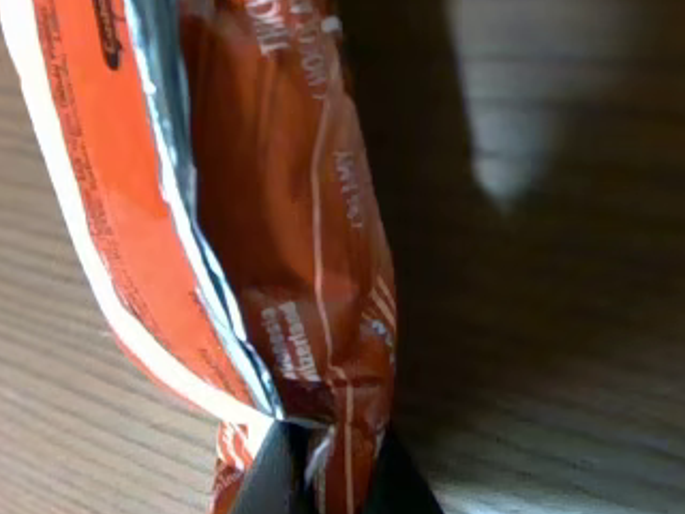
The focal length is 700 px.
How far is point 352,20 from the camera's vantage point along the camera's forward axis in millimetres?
80

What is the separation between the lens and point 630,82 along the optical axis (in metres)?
0.07

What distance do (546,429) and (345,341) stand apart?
0.03m

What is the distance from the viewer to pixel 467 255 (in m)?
0.08

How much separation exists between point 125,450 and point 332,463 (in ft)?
0.22

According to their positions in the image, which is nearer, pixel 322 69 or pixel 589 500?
pixel 322 69

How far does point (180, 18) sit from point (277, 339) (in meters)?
0.03

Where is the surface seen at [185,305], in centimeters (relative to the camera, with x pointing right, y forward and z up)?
(-1.7, 7.4, -0.5)

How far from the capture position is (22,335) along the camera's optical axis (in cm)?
12.9

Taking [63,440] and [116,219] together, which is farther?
[63,440]

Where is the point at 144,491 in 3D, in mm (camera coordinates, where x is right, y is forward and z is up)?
(-37, 129, -43)

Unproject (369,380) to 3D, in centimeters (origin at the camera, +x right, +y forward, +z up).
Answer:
(0.3, 7.5, -1.3)

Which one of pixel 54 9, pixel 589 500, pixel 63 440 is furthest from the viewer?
pixel 63 440

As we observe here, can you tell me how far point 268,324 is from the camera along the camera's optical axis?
0.07 m

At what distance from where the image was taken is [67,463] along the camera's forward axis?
0.449 ft

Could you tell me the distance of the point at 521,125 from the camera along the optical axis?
7.6 cm

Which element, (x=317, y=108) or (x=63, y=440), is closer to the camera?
(x=317, y=108)

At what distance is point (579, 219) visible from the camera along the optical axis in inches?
3.03

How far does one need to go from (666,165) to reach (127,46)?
0.06m

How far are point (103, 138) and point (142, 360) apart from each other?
29mm

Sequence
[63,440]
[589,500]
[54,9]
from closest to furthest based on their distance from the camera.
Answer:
[54,9] < [589,500] < [63,440]

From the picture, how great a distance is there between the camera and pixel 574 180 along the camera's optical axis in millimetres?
76
